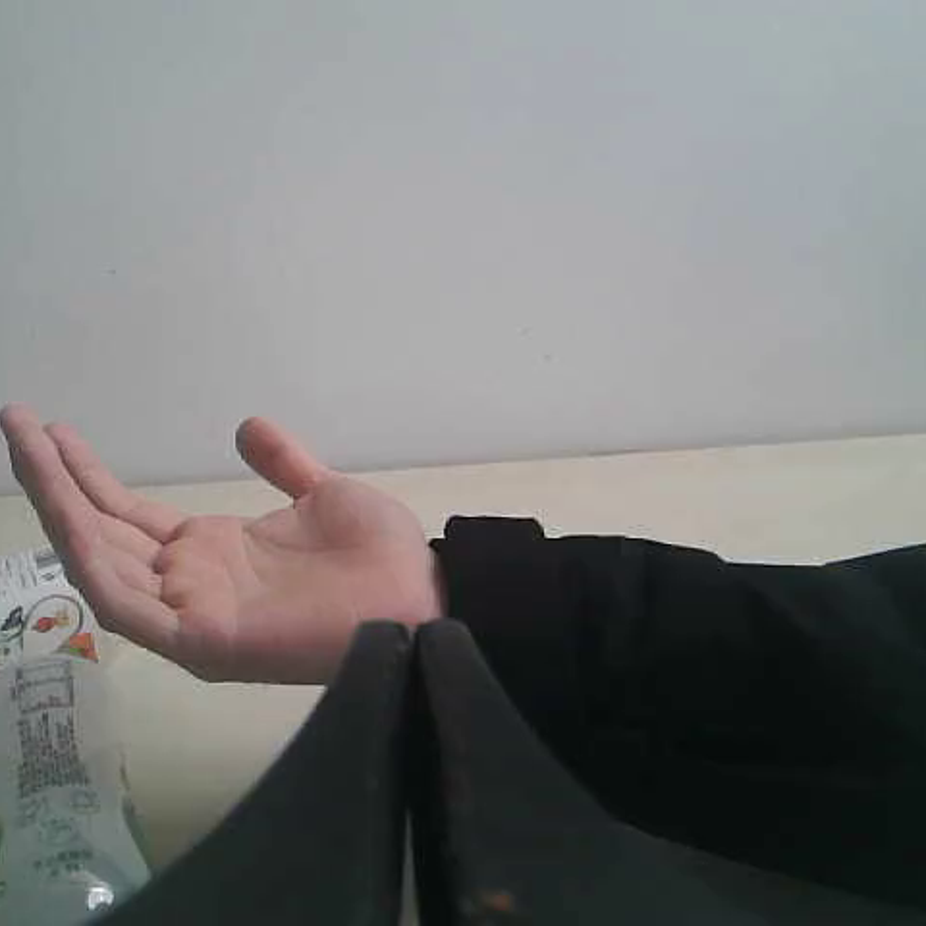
Question: On which side, left or right, of the fingers is the bottle @ (54,847)?
Answer: I'm going with left.

Question: Tell me the distance from the viewpoint to the bottle @ (54,847). Use centimetres.
Answer: 31.1 centimetres, roughly.

Question: How far up or down in the gripper frame must the TCP shift to be aligned with the bottle @ (54,847) (centimetres)?
Answer: Target offset 16.5 centimetres down.

